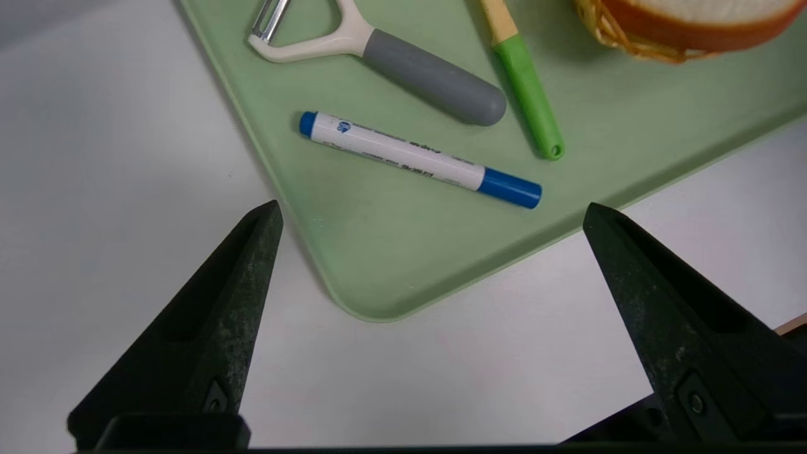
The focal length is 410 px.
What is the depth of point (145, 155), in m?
0.229
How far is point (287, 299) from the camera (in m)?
0.248
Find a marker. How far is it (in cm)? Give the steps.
Pixel: (403, 154)
Edges: (298, 121), (541, 197)
Size in pixels = sqrt((541 - 298)^2 + (197 - 121)^2) = 255 px
True size: about 14.7 cm
Distance from the camera = focal length * true size / size in pixels = 410 * 14.7 / 255 = 23.6 cm
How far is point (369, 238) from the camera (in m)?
0.248
